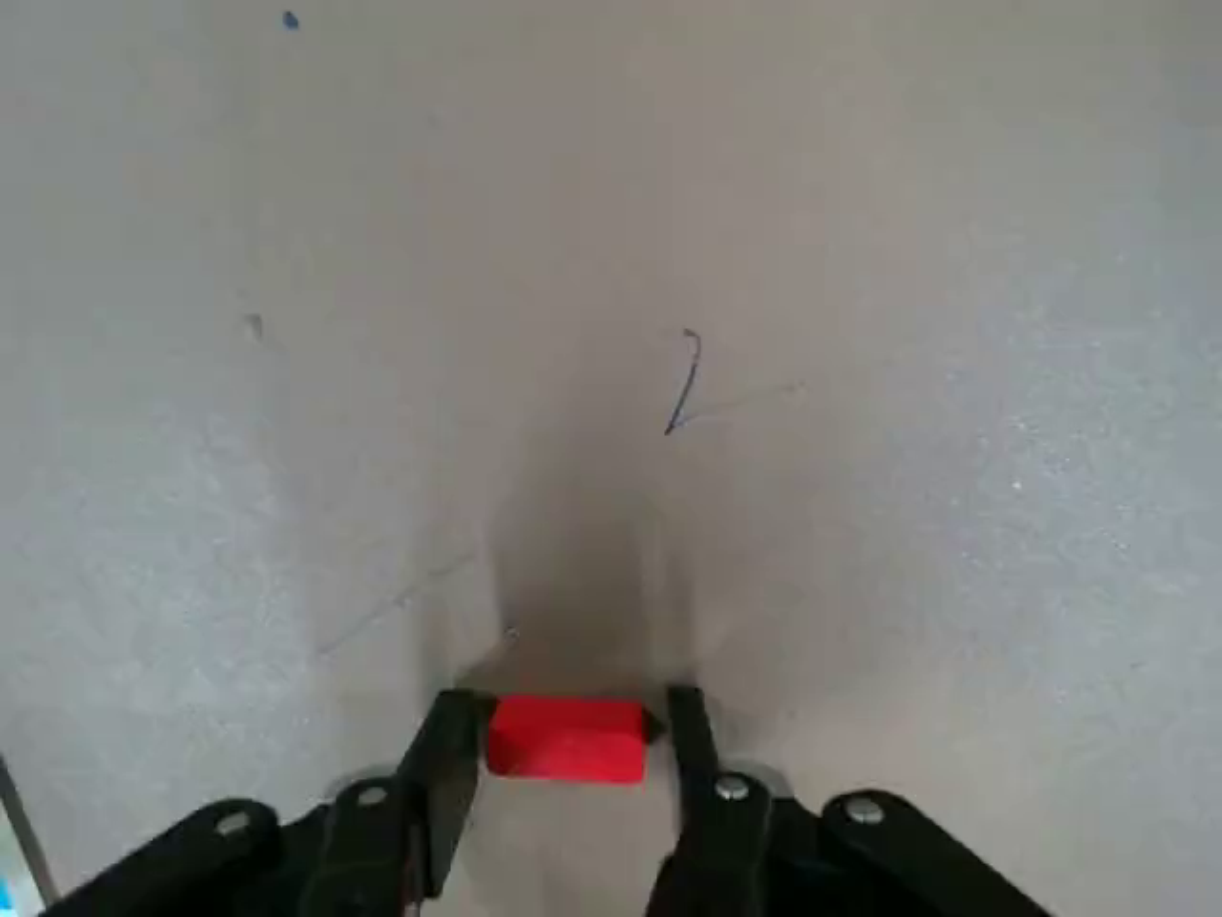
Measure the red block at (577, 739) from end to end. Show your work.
Real size ≈ 3.1 cm
Opposite edges: (487, 735), (644, 743)
Apparent size = sqrt((644 - 487)^2 + (743 - 735)^2) = 157 px
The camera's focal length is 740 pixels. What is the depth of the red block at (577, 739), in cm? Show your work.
Depth = focal length * real size / apparent size = 740 * 3.1 / 157 = 14.6 cm
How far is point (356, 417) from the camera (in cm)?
14.5
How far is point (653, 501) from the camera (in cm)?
14.4
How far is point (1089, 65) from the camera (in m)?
0.124
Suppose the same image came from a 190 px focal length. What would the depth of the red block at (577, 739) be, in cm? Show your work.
Depth = focal length * real size / apparent size = 190 * 3.1 / 157 = 3.8 cm
